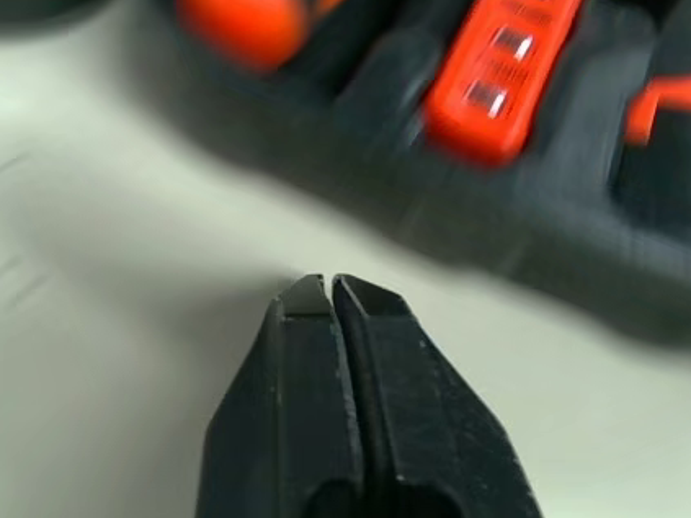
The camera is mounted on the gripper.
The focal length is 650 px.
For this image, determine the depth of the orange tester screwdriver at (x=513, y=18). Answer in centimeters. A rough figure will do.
about 12 cm
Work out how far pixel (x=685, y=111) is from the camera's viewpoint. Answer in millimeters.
about 117 mm
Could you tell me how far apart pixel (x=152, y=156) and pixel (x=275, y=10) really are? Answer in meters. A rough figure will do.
about 0.03 m
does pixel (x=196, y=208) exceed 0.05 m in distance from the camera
yes
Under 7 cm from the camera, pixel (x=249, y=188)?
no
